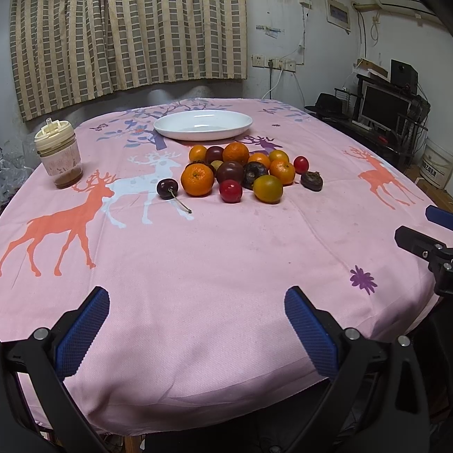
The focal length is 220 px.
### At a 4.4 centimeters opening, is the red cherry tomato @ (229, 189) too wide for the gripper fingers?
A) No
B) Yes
A

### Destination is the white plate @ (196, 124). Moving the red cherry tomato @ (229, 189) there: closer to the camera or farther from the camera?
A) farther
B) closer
A

